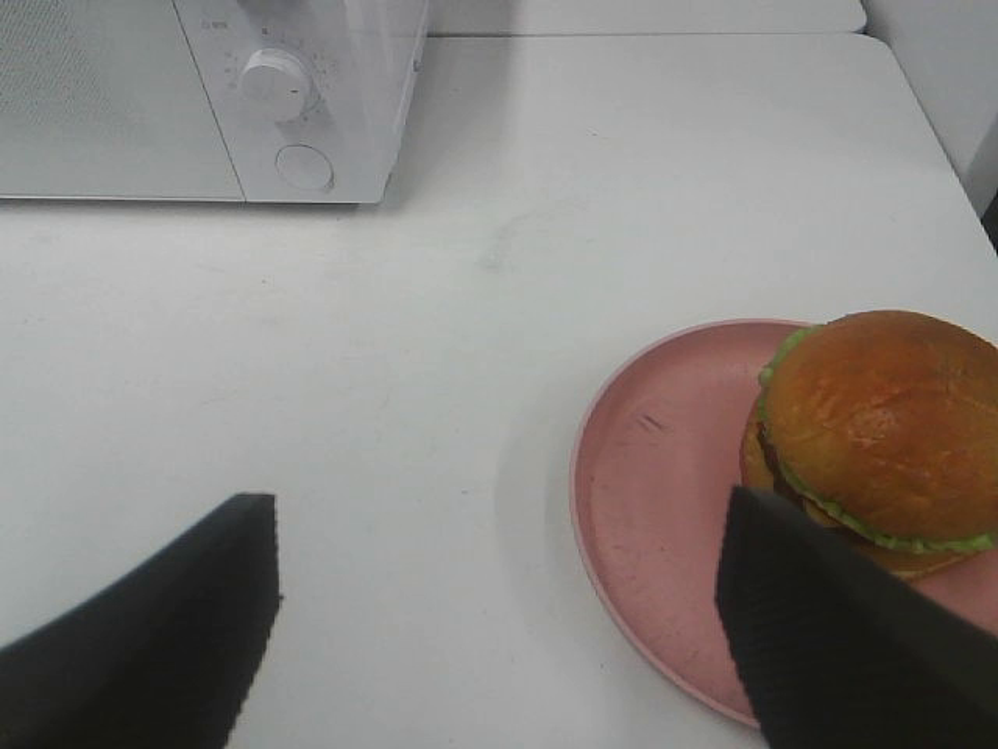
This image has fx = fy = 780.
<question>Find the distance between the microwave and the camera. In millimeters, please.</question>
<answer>471</answer>
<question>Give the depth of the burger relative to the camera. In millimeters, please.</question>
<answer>296</answer>
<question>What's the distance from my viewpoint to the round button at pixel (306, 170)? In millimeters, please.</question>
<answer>501</answer>
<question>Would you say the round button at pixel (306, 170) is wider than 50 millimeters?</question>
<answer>no</answer>
